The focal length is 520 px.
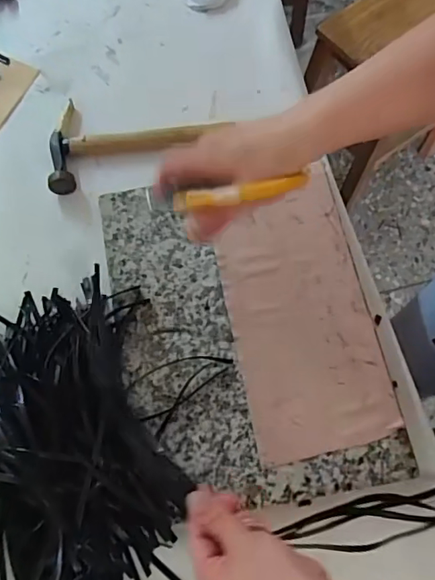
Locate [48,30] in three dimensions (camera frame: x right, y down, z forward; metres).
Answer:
(-0.245, -0.376, 0.736)

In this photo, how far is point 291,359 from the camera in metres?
0.570

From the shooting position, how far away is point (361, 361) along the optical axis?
0.564 meters

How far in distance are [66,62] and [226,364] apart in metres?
0.485

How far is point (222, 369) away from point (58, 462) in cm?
18.7

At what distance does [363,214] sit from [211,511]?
1.181 meters

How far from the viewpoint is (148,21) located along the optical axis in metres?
0.747

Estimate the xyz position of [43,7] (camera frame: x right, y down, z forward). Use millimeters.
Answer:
(-258, -420, 754)

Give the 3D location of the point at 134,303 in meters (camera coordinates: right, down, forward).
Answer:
(-0.093, 0.015, 0.578)

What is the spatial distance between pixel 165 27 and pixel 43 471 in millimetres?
619

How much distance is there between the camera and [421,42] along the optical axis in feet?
1.222

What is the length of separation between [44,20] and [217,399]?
60.1cm

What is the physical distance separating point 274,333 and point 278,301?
3.8cm

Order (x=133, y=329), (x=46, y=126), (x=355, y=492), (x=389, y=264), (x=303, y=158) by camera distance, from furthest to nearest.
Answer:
(x=389, y=264)
(x=46, y=126)
(x=133, y=329)
(x=355, y=492)
(x=303, y=158)

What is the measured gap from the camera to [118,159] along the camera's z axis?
0.670 m

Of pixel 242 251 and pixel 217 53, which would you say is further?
pixel 217 53

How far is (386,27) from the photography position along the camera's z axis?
3.552 ft

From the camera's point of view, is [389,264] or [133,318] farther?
[389,264]

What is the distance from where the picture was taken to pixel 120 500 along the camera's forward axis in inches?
19.90

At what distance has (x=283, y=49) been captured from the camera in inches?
29.56

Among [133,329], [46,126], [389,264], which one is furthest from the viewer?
[389,264]

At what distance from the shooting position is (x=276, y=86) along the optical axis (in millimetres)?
720
